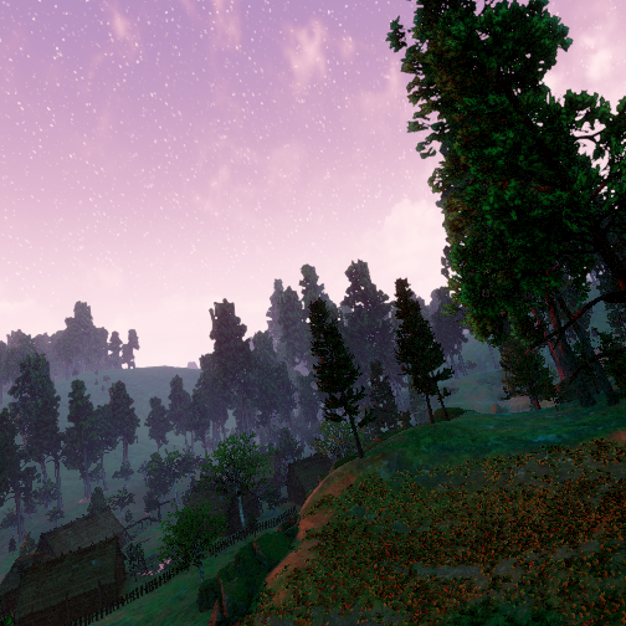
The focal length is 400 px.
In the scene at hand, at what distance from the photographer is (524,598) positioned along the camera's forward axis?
18048 millimetres

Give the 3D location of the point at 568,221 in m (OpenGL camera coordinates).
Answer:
(5.34, 1.92, -7.82)

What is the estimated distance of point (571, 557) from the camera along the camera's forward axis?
18.5 metres

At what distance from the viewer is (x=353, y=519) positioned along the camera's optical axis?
32.8 m

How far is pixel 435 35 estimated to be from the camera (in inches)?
475

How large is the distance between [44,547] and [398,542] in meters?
80.8

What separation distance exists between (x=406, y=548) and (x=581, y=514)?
36.5ft

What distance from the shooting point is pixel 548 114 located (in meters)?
8.72

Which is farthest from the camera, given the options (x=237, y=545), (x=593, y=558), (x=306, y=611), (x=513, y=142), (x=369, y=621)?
(x=237, y=545)

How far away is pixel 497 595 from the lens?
62.9ft

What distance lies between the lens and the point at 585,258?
11818 mm

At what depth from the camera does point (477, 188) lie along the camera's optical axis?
9.52m

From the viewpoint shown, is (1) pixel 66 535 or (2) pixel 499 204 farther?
(1) pixel 66 535

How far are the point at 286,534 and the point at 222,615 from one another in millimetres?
8459

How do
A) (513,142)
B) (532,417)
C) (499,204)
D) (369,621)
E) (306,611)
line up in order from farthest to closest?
1. (532,417)
2. (306,611)
3. (369,621)
4. (513,142)
5. (499,204)

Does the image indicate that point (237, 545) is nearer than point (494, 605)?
No

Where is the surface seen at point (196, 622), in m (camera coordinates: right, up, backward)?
(-11.42, -30.95, -43.39)

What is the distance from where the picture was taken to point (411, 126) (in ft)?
44.6

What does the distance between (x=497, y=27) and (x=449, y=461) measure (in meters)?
34.2

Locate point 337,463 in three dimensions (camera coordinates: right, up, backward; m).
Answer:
(2.82, -15.92, -43.74)

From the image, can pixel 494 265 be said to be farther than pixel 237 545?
No

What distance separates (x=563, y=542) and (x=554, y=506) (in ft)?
20.7

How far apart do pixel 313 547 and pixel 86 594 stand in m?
52.8
